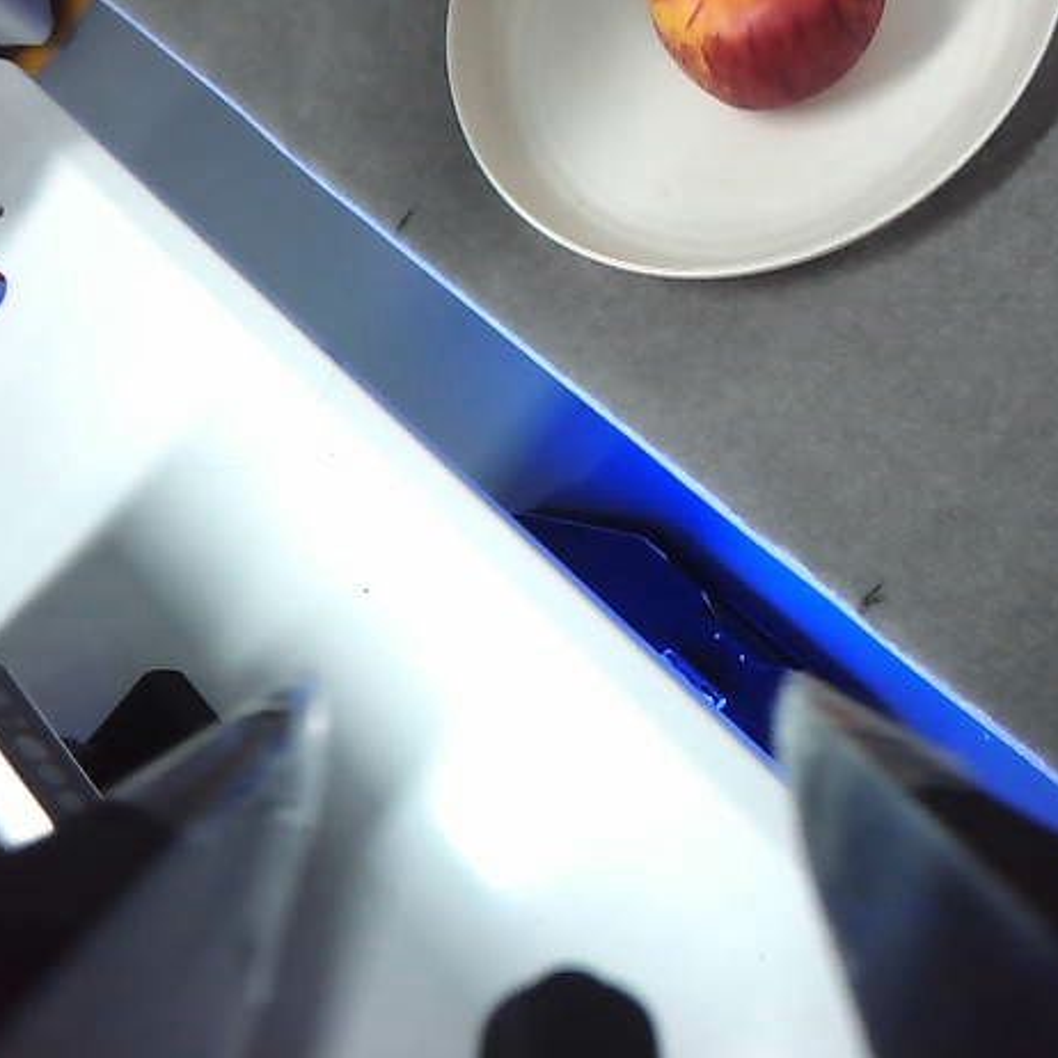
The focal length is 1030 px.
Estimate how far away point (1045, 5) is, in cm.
30.5
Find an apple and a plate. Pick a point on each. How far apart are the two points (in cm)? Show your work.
Apple: pixel (768, 33), depth ≈ 30.6 cm
Plate: pixel (614, 154), depth ≈ 36.3 cm
Gap in the image plane ≈ 4.5 cm
Depth gap = 36.3 − 30.6 = 5.7 cm
Straight-line distance = √(gap in the image plane² + depth gap²) = √(4.5² + 5.7²) = 7.3 cm
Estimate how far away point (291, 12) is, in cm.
42.4
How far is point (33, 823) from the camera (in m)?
0.279
